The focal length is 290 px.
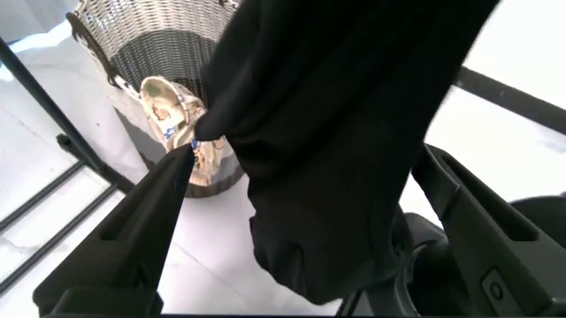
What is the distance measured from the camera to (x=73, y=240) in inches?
29.51

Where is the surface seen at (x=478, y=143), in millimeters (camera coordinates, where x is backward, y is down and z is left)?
(-1038, -63, -722)

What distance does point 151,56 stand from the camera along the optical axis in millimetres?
809

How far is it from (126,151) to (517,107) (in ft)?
4.86

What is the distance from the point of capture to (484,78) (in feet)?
3.80

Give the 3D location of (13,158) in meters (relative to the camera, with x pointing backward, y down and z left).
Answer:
(-0.869, -0.007, 0.824)

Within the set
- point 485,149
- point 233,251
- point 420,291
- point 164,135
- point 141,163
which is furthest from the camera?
point 485,149

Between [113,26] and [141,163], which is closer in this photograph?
[113,26]

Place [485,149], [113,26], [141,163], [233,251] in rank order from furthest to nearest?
1. [485,149]
2. [141,163]
3. [233,251]
4. [113,26]

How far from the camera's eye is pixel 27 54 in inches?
44.09

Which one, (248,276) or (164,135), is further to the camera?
(248,276)

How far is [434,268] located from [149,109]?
1.311 ft

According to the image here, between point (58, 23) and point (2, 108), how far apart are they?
47.0 centimetres

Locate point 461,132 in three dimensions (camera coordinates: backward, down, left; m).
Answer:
(-1.048, -0.106, -0.663)

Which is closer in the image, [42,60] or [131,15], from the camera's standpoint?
[131,15]

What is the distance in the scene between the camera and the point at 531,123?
3.715ft

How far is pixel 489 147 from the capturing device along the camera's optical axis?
103.6 centimetres

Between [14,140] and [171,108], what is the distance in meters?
0.85

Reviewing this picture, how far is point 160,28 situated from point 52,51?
2.286ft

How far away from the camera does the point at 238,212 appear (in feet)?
2.77

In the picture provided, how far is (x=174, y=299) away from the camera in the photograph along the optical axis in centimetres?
70.6

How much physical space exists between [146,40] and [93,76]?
471mm

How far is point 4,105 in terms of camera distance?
0.97 meters
